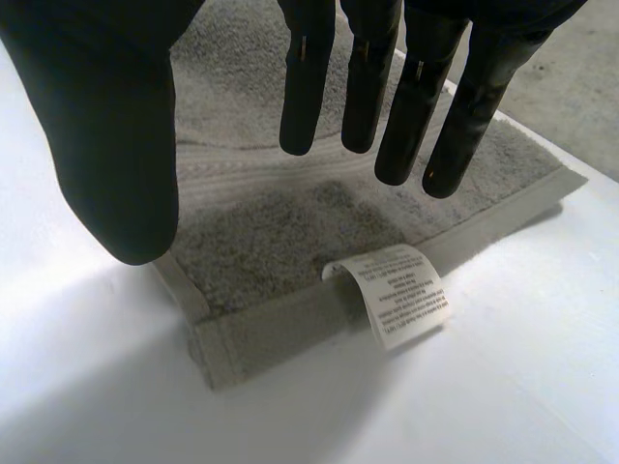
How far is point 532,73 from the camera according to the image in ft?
1.854

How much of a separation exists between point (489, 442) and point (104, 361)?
0.409 ft

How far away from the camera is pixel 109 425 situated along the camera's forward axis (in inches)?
3.74

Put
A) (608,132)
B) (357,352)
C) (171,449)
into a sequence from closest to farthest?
(171,449)
(357,352)
(608,132)

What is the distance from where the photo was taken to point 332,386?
0.121m

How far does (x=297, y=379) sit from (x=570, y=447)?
10.5cm

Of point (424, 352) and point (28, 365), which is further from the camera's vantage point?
point (424, 352)

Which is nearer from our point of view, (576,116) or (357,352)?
(357,352)

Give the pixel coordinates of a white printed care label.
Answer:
[397, 294]

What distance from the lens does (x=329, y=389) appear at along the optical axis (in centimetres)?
12.0

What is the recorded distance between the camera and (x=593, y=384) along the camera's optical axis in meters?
0.165

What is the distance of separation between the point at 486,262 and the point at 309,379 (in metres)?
0.134

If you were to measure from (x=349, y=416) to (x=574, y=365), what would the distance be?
4.73 inches

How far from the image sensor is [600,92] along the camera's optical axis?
52.3 centimetres

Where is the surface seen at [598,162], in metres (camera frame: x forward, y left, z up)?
(0.547, -0.424, 0.096)

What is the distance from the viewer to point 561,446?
13.6 cm

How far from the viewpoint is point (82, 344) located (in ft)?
0.347

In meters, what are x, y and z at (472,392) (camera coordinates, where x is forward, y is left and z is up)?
(0.139, -0.061, -0.060)
